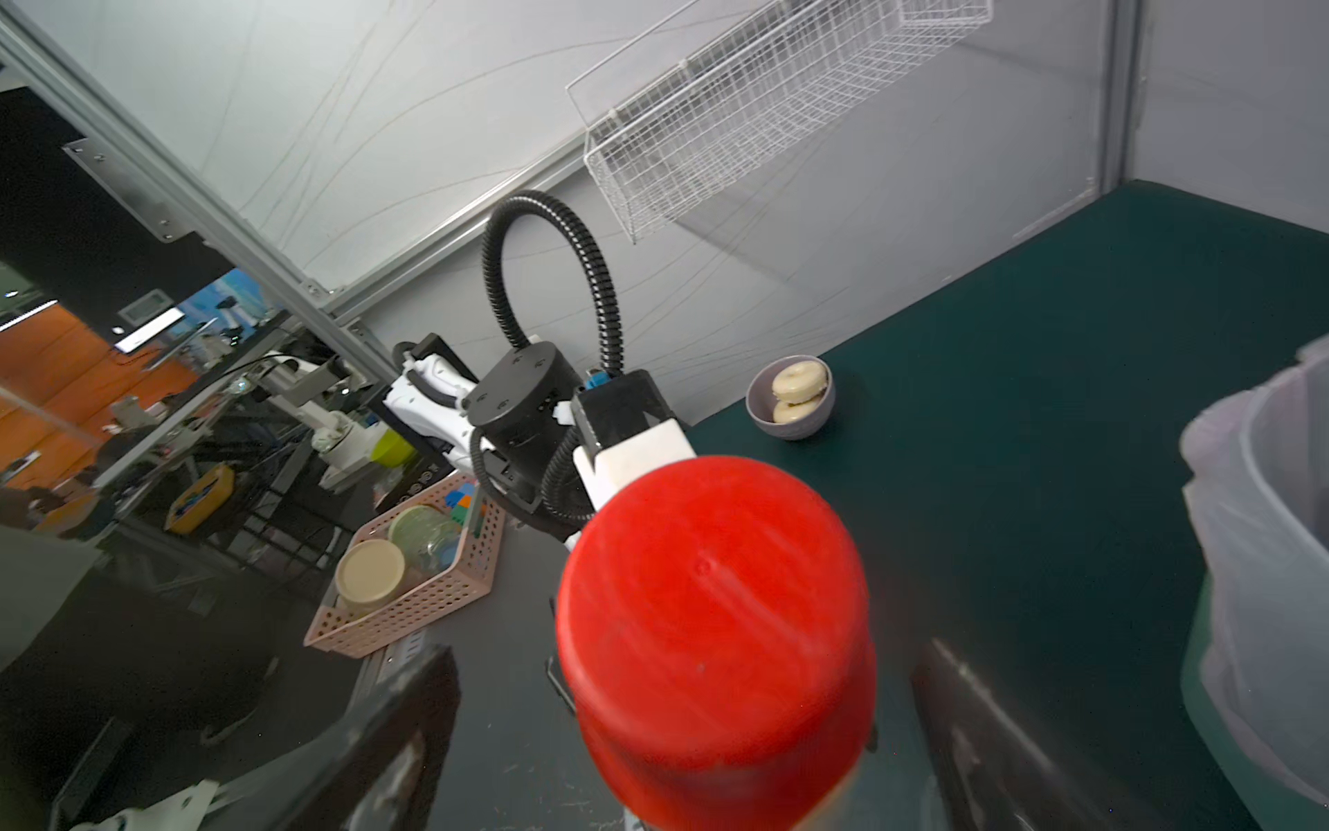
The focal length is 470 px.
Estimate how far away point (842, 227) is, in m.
0.658
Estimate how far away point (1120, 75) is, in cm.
58.0
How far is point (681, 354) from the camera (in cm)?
73.5
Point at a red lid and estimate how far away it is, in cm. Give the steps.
Location: (717, 656)
Endpoints: (562, 665), (867, 627)
Size in pixels = sqrt((867 - 562)^2 + (665 - 627)^2) = 307 px
Real size ≈ 5.8 cm
Depth = focal length * real size / size in pixels = 470 * 5.8 / 307 = 8.9 cm
